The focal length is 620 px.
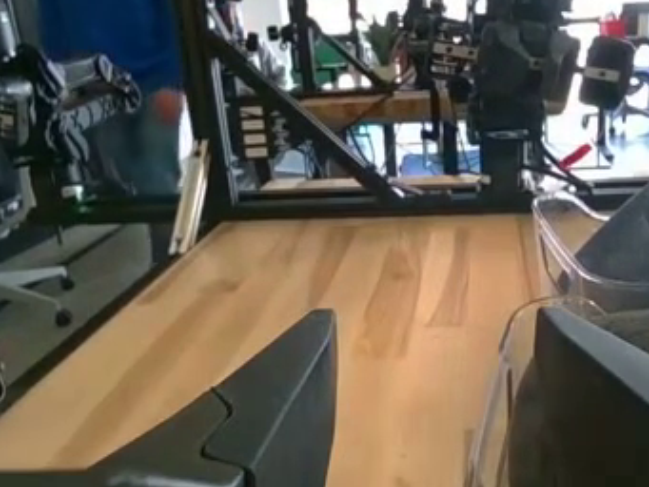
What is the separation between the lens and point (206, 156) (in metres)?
0.779

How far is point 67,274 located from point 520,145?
8.347ft

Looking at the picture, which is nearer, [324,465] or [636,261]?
[324,465]

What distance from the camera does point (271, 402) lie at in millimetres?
71

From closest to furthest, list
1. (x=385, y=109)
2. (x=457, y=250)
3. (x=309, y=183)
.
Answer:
(x=457, y=250) < (x=309, y=183) < (x=385, y=109)

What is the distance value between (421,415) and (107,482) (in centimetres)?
37.8

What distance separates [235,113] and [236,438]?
76.6cm

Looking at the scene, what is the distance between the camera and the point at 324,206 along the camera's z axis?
2.612ft

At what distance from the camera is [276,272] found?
649 millimetres

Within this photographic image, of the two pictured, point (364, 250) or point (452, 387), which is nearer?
point (452, 387)

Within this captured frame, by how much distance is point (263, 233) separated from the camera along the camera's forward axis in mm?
774

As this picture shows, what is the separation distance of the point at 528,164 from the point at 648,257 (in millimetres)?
358

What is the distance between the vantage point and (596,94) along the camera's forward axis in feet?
1.786

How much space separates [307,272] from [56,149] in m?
0.403

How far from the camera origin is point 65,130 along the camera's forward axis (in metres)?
0.834

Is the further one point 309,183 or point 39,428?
point 309,183

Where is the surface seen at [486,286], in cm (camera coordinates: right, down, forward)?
(15.0, 3.9, 56.2)

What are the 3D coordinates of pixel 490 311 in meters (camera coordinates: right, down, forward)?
(0.141, 0.057, 0.517)

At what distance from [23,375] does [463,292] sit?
36.3 cm

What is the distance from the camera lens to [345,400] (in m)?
0.421

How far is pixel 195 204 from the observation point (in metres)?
0.755

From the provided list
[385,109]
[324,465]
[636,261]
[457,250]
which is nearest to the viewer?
[324,465]

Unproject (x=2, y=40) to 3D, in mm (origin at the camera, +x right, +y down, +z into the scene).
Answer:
(-361, -229, 736)
